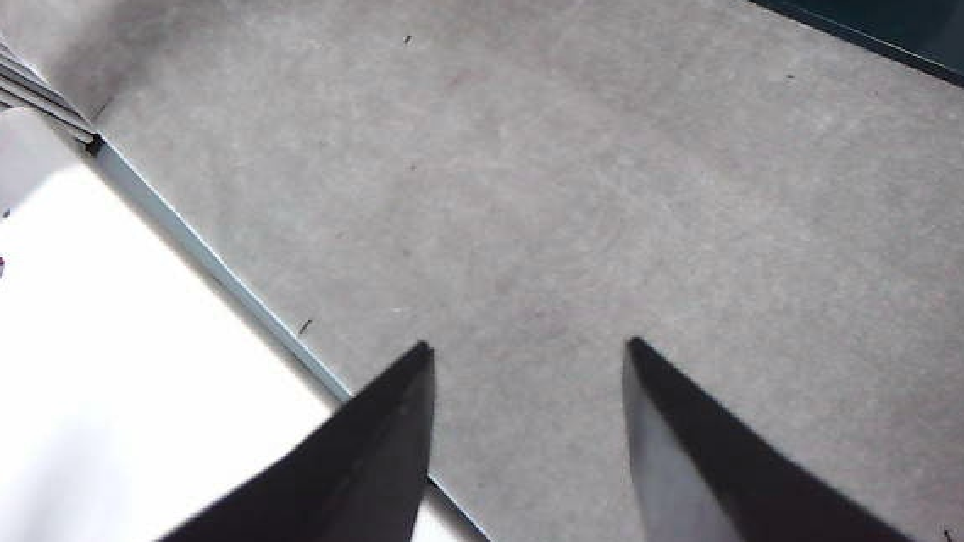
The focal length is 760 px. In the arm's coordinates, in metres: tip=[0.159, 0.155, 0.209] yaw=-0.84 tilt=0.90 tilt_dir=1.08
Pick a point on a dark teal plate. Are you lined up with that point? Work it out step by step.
Dark teal plate: pixel (958, 5)
Spot straight below the gripper: (723, 477)
Offset right in the picture ≈ 0.112 m
Offset up in the picture ≈ 0.174 m
Picture right, in the arm's axes = (cos(yaw), sin(yaw)) = (cos(-0.84), sin(-0.84)) = (0.667, -0.745)
Picture up, in the arm's axes = (-sin(yaw), cos(yaw)) = (0.745, 0.667)
Move = offset right * picture right + offset up * picture up = 0.112 * (0.667, -0.745) + 0.174 * (0.745, 0.667) = (0.204, 0.033) m
Target = tip + move = (0.159, 0.155) + (0.204, 0.033) = (0.363, 0.188) m
Distance to move = sqrt(0.204^2 + 0.033^2) = 0.207 m
Lined up (within 0.02 m)? 0.207 >= 0.02, so no
